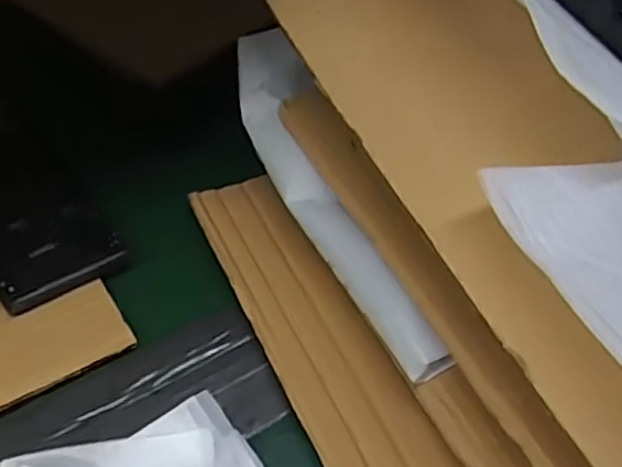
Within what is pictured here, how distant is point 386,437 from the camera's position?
370 mm

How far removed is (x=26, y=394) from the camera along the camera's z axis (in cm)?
39.1

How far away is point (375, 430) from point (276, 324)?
3.45 inches

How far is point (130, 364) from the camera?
408mm

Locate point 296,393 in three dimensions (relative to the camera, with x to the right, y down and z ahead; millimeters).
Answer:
(-7, 90, 381)

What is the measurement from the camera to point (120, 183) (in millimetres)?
498

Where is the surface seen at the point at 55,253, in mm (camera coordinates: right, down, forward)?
(-160, 14, 454)

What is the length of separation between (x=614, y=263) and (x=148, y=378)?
26.2 centimetres

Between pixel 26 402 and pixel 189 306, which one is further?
pixel 189 306

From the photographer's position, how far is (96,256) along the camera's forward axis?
1.491ft

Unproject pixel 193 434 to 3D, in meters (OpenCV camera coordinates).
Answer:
(-0.056, 0.098, 0.339)

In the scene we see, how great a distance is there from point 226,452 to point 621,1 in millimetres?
356

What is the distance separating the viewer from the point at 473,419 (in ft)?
1.127

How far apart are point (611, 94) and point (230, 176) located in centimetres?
26.2

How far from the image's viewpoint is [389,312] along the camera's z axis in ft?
1.204

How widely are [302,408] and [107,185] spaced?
0.733ft

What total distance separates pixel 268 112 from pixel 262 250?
3.48 inches

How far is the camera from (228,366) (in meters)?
0.401

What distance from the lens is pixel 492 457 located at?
33.2 centimetres
